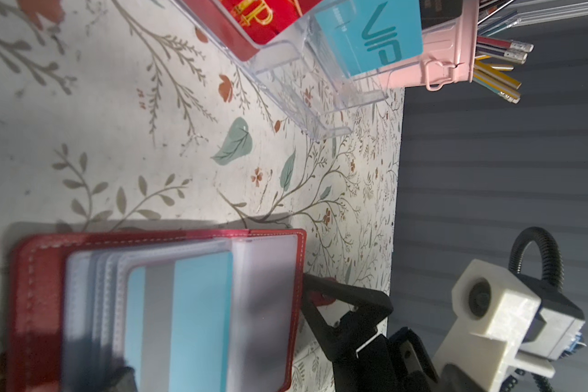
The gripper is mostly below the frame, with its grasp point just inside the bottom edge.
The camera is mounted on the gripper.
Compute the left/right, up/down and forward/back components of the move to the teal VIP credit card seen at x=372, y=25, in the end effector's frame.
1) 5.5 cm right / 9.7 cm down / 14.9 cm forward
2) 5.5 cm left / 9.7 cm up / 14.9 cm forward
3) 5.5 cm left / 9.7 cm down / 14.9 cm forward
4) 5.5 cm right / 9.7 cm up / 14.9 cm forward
4
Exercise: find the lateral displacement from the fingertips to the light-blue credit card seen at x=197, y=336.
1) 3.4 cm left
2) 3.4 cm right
1
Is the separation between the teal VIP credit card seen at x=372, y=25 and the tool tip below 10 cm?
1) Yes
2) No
2
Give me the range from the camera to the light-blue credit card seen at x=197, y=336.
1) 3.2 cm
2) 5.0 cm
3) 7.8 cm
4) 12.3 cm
4
